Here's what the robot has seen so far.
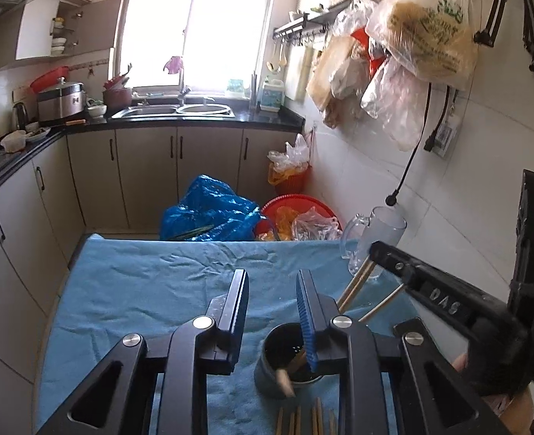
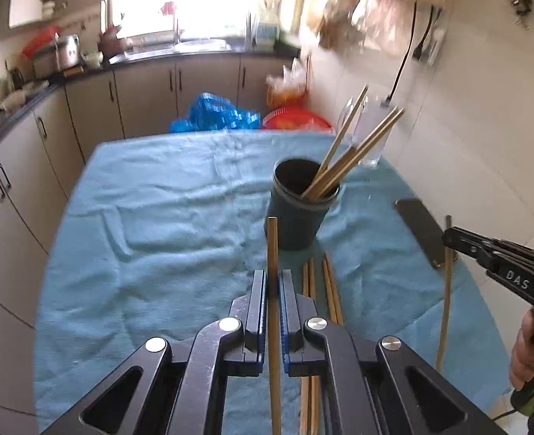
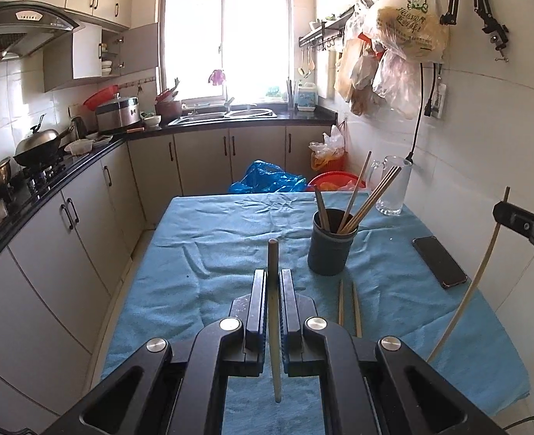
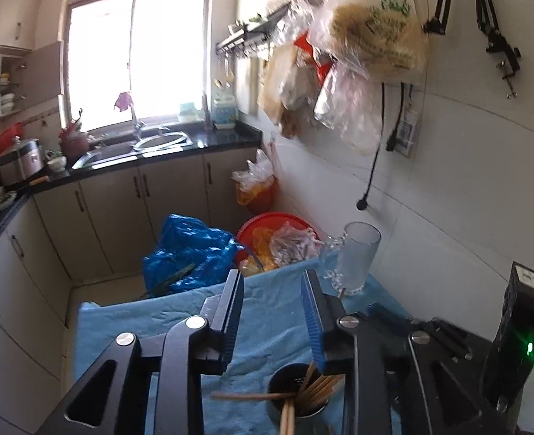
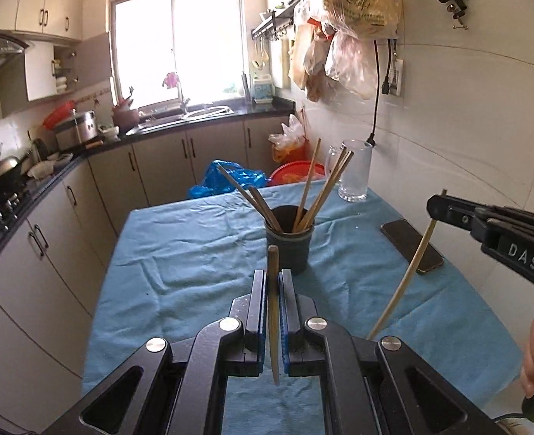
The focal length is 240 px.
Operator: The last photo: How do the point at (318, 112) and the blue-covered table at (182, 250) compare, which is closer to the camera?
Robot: the blue-covered table at (182, 250)
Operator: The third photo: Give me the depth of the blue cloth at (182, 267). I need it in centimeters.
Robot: 44.2 centimetres from the camera.
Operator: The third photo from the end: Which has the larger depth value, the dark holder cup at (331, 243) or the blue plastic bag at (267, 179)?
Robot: It's the blue plastic bag.
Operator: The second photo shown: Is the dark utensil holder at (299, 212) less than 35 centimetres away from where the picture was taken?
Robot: yes
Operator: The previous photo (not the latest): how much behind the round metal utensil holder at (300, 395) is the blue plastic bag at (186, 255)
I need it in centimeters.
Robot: It's 52.7 centimetres farther away.
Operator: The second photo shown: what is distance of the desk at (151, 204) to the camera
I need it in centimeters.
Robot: Looks like 34.7 centimetres.
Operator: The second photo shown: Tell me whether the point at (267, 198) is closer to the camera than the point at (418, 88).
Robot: yes
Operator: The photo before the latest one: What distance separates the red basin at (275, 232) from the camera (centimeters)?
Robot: That's 95.7 centimetres.
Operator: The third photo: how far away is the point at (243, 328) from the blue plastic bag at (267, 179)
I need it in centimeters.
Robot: About 96.1 centimetres.
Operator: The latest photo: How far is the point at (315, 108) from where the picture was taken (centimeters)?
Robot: 116.6 centimetres or so.
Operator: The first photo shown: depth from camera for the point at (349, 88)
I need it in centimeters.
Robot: I'd say 72.7 centimetres.
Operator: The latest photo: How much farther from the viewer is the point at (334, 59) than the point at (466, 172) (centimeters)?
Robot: Around 21.5 centimetres deeper.
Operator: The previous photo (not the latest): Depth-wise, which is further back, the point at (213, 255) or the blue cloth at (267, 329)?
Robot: The point at (213, 255), it's more distant.
